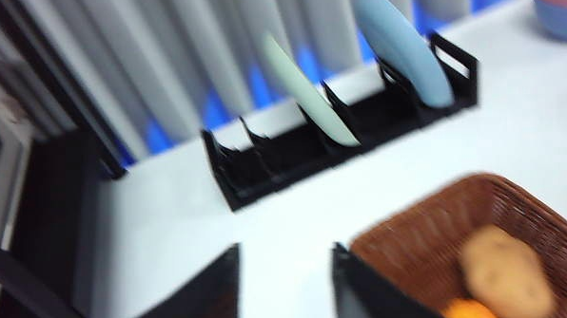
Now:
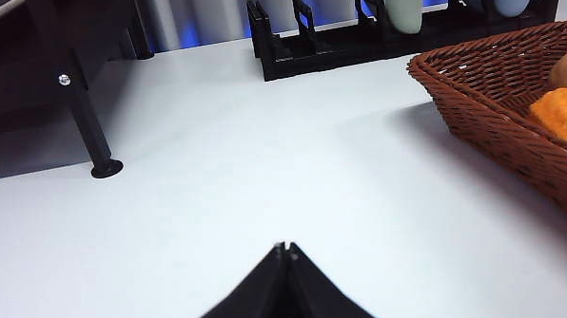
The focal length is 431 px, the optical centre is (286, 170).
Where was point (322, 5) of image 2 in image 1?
[271, 85]
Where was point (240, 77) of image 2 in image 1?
[209, 206]
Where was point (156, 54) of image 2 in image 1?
[129, 169]
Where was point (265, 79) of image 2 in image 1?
[231, 209]
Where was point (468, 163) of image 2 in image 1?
out of view
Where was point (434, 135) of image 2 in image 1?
hidden
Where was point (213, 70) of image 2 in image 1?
[184, 195]
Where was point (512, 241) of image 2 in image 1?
out of view
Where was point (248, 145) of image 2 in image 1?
hidden
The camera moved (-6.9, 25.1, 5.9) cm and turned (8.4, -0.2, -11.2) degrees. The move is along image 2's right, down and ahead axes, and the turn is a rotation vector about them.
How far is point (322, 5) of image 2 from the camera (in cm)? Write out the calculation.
Same point in image 1: (271, 85)
Lens distortion: small
Corrected for the turn = (271, 85) rotated by (-8.4, 0.2, 11.2) degrees = (283, 148)
Disparity in y = 148 - 5 = 143 px
Pixels from centre = 148 - 170 = -22 px
Depth = (focal length * move down - pixels from centre * move ahead) / disparity = (431 * 25.1 - (-22) * 5.9) / 143 = (10818.1 - (-129.8)) / 143 = 10947.9 / 143 = 76.6 cm
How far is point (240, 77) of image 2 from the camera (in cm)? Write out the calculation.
Same point in image 1: (209, 206)
Lens distortion: small
Corrected for the turn = (209, 206) rotated by (-8.4, 0.2, 11.2) degrees = (197, 254)
Disparity in y = 254 - 77 = 177 px
Pixels from centre = 254 - 170 = 84 px
Depth = (focal length * move down - pixels from centre * move ahead) / disparity = (431 * 25.1 - 84 * 5.9) / 177 = (10818.1 - 495.6) / 177 = 10322.5 / 177 = 58.3 cm
